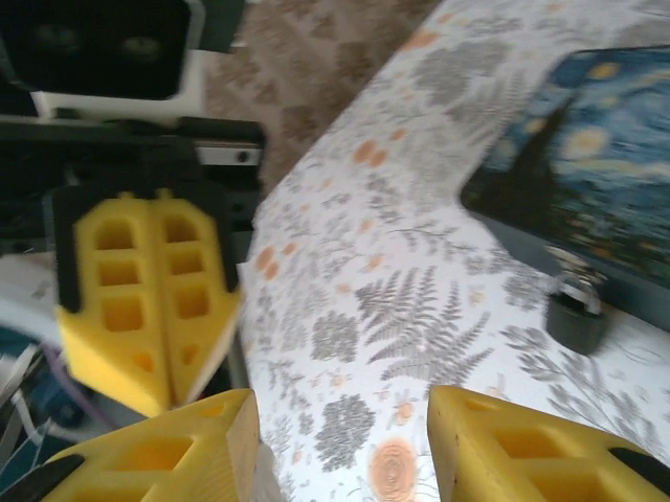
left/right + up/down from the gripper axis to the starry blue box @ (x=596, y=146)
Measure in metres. right 0.139 m / up 0.030 m
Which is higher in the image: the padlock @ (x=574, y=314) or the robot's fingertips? the padlock @ (x=574, y=314)
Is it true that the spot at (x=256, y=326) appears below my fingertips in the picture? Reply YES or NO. NO
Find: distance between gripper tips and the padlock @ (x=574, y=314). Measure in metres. 0.187 m
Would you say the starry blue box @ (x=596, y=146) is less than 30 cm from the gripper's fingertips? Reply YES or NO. YES
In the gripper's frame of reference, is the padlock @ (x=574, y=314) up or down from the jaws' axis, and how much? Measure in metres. down 0.056 m
